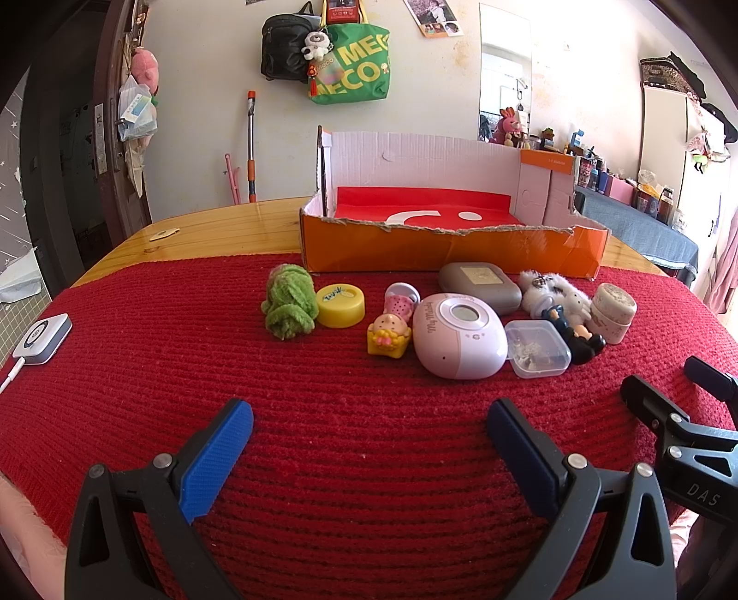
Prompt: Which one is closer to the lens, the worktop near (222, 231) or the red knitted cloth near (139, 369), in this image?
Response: red knitted cloth

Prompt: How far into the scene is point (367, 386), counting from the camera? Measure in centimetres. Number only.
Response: 12.5

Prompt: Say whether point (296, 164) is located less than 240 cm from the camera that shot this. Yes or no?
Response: Yes.

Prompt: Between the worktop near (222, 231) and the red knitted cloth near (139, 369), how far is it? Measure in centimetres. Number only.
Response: 26.4

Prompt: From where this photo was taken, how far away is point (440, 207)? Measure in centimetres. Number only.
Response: 36.6

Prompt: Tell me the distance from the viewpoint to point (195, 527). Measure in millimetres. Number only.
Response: 66

